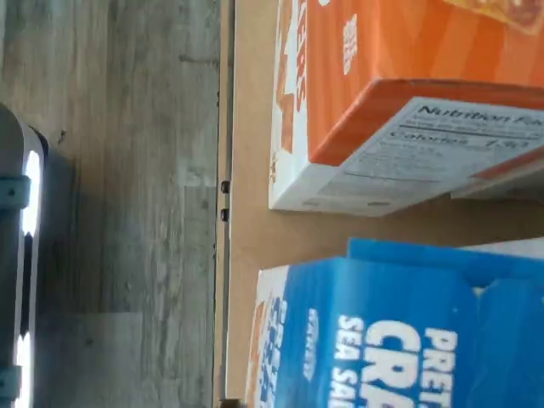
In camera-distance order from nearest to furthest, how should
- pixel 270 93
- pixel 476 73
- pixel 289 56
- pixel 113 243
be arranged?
pixel 476 73 < pixel 289 56 < pixel 270 93 < pixel 113 243

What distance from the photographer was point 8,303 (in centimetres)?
65.9

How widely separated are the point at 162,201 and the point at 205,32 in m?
0.370

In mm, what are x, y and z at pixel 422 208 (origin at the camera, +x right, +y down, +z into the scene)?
(92, -3, 327)

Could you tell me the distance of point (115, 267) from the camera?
99.8 centimetres

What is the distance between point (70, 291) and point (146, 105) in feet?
1.299

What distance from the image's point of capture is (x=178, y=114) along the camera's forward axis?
3.465ft

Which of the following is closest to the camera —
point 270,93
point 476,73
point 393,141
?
point 476,73

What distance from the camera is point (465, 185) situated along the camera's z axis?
0.212 m

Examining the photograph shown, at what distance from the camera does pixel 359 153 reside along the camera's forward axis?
0.171 meters

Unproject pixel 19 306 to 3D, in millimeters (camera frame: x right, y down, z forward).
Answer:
(-339, 122, 675)

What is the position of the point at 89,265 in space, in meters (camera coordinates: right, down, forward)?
(-0.365, 0.101, 0.992)

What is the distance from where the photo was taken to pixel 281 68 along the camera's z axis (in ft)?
0.893

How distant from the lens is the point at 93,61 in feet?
3.434

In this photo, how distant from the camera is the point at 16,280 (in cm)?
66.7

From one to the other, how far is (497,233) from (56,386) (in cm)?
88.8

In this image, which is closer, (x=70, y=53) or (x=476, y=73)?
(x=476, y=73)

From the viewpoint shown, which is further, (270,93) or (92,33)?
(92,33)

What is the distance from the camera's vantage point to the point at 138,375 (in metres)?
0.977

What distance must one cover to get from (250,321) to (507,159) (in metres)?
0.187

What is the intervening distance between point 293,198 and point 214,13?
93.6 centimetres

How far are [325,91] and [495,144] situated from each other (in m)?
0.054

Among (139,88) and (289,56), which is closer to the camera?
(289,56)
